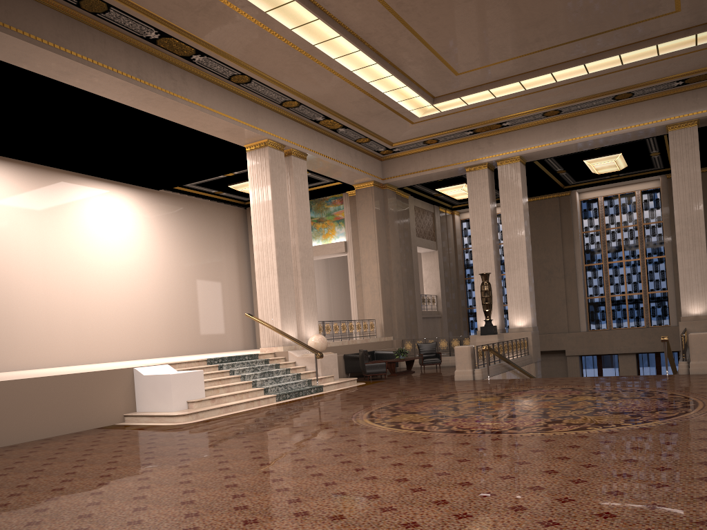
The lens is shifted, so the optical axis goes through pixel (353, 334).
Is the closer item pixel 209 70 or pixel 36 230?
pixel 209 70

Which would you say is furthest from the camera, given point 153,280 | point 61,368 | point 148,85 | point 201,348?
point 201,348

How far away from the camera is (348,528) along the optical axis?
4.02 meters

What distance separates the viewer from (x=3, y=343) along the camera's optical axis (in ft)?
49.0

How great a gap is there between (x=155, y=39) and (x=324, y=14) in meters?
3.30

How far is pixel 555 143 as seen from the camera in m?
18.0

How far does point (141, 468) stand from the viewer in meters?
6.59

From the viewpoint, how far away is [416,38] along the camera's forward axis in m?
12.9

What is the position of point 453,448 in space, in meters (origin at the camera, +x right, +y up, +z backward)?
(1.05, -1.20, -6.40)

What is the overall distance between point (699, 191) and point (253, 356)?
41.5ft

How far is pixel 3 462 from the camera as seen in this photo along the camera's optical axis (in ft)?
24.9

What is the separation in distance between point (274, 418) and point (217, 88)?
809 centimetres

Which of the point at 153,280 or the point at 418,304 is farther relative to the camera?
the point at 418,304

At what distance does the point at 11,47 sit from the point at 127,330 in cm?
951

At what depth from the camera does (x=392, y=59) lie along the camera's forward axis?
13.8m

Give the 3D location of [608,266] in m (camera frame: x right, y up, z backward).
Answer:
(10.22, 2.76, -24.36)

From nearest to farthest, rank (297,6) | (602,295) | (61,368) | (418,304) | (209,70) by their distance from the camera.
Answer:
(297,6), (209,70), (61,368), (418,304), (602,295)

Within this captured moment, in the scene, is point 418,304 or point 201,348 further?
point 418,304

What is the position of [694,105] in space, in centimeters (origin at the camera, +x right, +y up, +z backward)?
(909, 611, -1619)

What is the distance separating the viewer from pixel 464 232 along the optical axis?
27.3 meters

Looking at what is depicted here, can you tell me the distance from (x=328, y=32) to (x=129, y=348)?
1083 cm

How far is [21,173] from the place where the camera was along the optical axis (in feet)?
51.3

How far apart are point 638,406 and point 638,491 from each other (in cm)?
441
